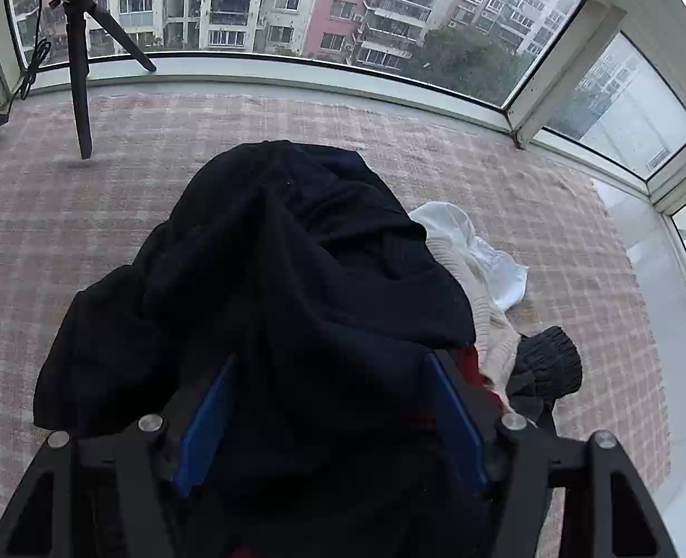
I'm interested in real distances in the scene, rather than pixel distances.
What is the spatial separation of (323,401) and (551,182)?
1.919ft

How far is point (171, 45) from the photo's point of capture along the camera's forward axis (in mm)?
328

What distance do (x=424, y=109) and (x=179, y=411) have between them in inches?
19.84

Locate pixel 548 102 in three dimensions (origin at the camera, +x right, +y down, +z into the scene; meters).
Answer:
(0.348, -0.288, 0.440)

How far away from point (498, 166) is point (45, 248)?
591 mm

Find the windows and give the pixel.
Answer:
[330, 5]

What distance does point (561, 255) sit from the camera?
1.409 feet

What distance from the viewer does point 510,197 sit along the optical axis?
0.44 meters

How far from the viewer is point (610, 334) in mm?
401

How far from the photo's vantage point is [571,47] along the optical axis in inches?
13.95

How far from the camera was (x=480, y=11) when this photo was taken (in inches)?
13.10

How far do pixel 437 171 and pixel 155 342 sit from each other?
1.266ft

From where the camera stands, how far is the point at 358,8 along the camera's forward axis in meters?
0.33

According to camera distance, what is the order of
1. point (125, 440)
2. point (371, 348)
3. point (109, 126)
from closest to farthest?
1. point (125, 440)
2. point (371, 348)
3. point (109, 126)

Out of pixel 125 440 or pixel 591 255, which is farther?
pixel 591 255

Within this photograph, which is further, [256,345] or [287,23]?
[287,23]

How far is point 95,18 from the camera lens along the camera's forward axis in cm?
18.9

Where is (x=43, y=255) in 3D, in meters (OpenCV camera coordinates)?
(-0.279, -0.018, 0.228)
